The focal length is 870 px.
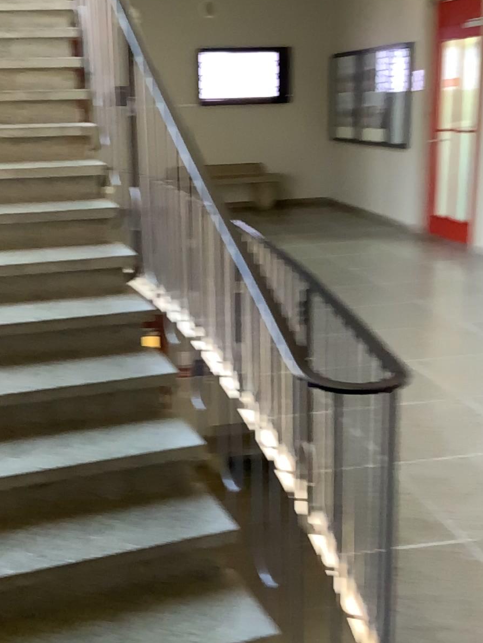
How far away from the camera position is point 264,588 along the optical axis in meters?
2.50

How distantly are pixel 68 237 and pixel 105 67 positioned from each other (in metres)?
0.83

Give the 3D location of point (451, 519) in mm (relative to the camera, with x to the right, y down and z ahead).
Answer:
(767, 723, 3209)

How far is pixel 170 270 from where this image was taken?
3.20m

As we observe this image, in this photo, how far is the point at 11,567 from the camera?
2.36 meters

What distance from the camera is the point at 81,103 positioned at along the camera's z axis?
4.20 metres

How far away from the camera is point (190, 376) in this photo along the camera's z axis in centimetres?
307

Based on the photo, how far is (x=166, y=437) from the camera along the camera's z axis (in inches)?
113

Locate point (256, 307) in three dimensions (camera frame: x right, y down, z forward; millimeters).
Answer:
(41, -40, 2467)

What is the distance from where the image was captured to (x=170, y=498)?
2731 mm

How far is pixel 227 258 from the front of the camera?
2582 millimetres

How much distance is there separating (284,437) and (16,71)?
2958 mm

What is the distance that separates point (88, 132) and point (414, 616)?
254 cm

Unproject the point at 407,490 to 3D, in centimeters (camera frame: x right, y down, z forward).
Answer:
(65, 66, 342)

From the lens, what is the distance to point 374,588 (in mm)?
2312

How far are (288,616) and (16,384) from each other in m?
1.23
